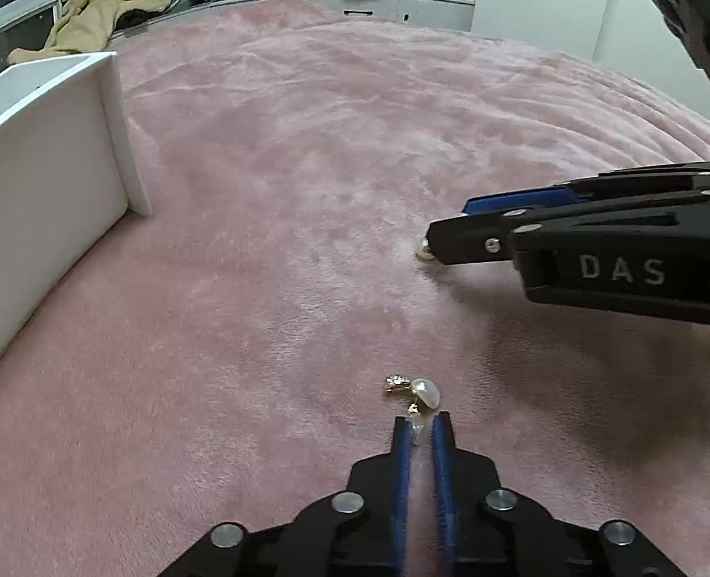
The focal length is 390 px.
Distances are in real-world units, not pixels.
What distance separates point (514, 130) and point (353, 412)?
9.55 inches

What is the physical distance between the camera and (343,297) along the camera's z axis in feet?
0.498

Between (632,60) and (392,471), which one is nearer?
(392,471)

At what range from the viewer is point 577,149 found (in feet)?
0.787

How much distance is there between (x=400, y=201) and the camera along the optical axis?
19.3 cm

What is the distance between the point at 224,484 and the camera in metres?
0.103

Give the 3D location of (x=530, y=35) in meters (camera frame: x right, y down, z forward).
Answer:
(0.477, -0.779, 0.883)

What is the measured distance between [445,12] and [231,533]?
1.638m

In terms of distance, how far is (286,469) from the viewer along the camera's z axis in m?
0.107

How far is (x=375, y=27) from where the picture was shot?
0.550m

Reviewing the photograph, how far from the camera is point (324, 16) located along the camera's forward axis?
2.028 feet

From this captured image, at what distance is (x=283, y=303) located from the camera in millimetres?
149

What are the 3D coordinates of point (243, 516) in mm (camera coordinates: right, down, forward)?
(-36, 65, 96)

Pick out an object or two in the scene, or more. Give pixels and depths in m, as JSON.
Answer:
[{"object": "pink blanket", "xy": [283, 288], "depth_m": 0.154}, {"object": "heart pearl earring", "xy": [418, 393], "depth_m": 0.120}]

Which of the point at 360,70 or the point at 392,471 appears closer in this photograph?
the point at 392,471

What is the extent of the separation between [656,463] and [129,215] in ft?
0.898

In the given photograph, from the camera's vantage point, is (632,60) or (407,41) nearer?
(407,41)

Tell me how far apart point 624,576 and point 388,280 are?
133mm
